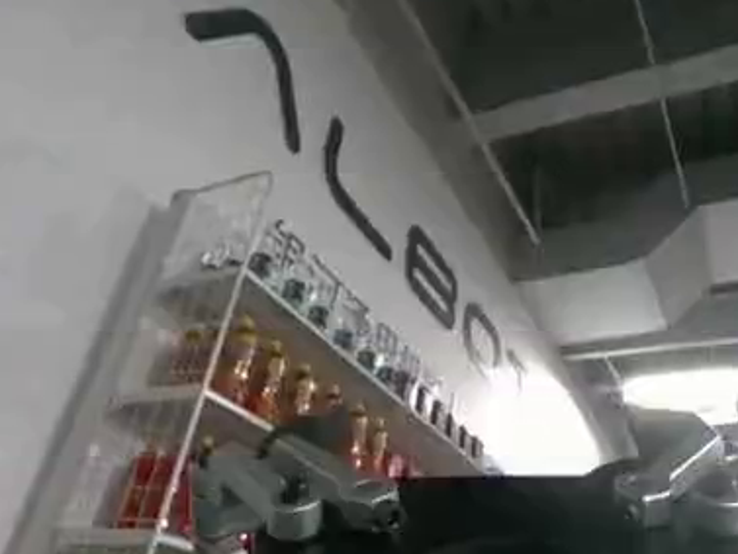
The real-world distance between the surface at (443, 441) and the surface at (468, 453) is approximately 19 cm.
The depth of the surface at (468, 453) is 224 cm.
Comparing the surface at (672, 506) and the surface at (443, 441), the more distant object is the surface at (443, 441).
